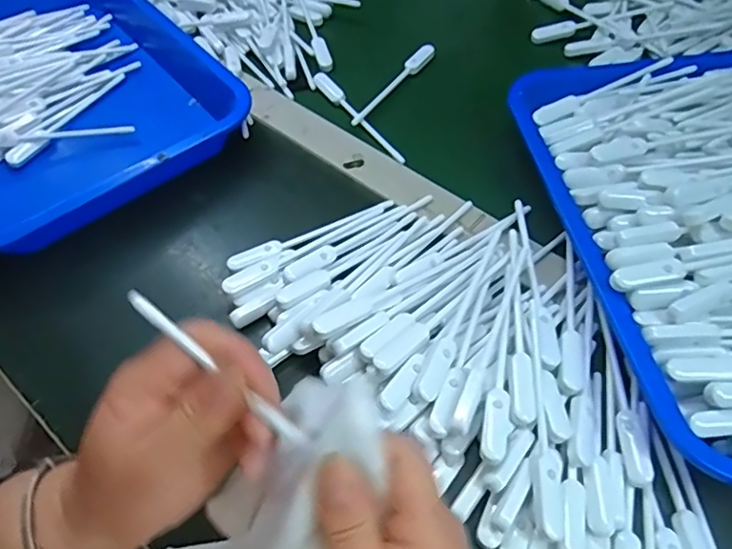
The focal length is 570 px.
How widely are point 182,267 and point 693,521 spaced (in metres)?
0.38

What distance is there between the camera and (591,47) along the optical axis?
58.5 cm

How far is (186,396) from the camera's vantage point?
23.5cm

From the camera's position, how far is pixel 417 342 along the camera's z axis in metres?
0.37

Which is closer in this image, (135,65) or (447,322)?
(447,322)

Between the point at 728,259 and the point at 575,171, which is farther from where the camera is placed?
the point at 575,171

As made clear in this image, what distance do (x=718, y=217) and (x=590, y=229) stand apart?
0.08 meters

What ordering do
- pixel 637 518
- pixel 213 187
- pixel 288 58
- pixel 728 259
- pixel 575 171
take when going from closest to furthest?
pixel 637 518
pixel 728 259
pixel 575 171
pixel 213 187
pixel 288 58

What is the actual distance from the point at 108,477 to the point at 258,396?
67 mm

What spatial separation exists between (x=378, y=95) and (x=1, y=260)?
0.36 metres

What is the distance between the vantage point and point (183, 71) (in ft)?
1.95

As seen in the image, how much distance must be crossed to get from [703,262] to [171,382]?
1.072ft

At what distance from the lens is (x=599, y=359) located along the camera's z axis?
1.261 feet

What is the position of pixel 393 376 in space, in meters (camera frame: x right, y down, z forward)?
(0.017, 0.062, 0.353)

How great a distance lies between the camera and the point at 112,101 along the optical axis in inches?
22.21

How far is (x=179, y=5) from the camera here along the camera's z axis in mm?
637

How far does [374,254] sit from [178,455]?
234 millimetres

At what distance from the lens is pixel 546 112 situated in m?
0.49

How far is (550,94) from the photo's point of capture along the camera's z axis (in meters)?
0.50

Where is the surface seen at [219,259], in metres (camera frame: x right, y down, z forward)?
(-0.115, -0.012, 0.451)

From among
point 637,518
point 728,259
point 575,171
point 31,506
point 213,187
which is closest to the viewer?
point 31,506

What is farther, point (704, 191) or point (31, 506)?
point (704, 191)

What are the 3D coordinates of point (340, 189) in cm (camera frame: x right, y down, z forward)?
(-2.2, -7.3, 49.3)
